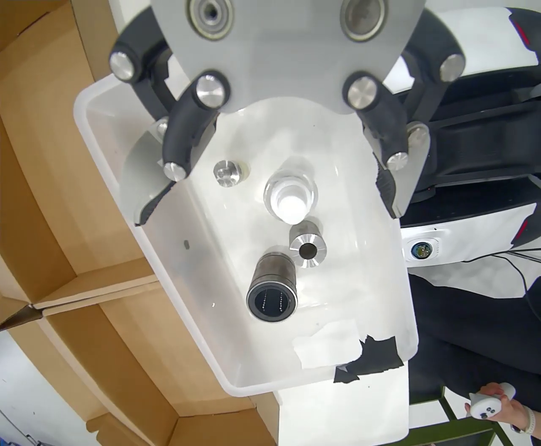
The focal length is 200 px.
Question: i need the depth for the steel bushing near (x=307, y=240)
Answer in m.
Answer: 0.202 metres

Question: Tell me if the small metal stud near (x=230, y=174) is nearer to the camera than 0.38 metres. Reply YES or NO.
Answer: YES

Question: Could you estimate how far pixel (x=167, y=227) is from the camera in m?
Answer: 0.183 metres

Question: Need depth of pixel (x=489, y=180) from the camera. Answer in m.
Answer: 0.539 metres

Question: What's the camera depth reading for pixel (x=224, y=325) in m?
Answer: 0.227 metres

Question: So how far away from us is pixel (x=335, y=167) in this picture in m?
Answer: 0.225 metres

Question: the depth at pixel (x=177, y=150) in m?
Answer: 0.076 metres

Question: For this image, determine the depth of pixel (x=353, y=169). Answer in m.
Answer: 0.224 metres

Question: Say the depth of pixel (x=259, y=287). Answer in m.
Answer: 0.196 metres

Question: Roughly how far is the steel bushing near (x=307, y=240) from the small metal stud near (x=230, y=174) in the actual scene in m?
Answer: 0.097 metres

